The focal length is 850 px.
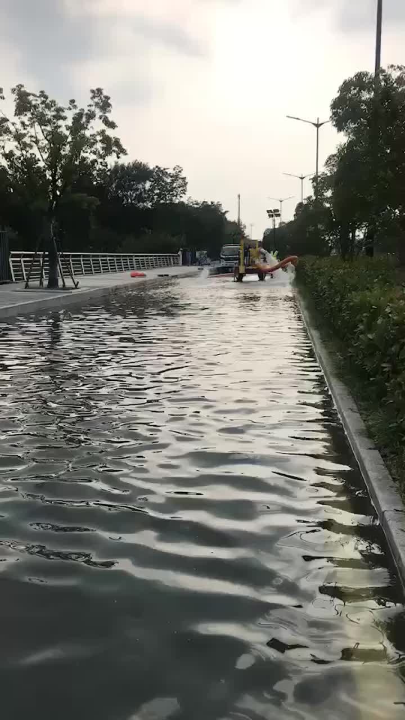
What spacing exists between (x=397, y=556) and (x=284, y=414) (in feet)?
12.6

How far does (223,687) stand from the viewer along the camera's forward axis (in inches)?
122

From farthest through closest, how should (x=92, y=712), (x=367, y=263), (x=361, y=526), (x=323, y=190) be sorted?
(x=323, y=190) > (x=367, y=263) > (x=361, y=526) > (x=92, y=712)

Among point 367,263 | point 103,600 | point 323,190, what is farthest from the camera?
point 323,190

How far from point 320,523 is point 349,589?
3.09ft

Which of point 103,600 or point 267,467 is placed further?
point 267,467

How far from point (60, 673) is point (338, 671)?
1.05m

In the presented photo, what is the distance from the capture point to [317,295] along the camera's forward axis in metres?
17.8

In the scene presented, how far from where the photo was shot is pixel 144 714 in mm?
2916

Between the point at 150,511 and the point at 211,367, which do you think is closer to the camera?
the point at 150,511

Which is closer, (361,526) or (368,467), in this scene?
(361,526)

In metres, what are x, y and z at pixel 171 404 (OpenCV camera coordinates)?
(-0.31, 0.45, 8.45)

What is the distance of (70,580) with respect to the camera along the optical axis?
405cm

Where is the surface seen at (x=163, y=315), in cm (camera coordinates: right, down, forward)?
(-98, -112, 2112)

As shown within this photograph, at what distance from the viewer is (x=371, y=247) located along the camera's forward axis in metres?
32.8

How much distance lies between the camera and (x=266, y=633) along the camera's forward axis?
3510 mm

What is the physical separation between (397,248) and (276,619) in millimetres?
29058

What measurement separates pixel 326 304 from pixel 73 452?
8.28 metres

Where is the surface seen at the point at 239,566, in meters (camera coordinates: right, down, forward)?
(0.19, 1.03, 4.24)

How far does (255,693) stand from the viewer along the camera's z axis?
3.06 meters

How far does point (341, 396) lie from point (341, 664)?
17.2 ft

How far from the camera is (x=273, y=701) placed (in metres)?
3.01

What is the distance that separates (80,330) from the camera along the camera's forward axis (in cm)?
1686
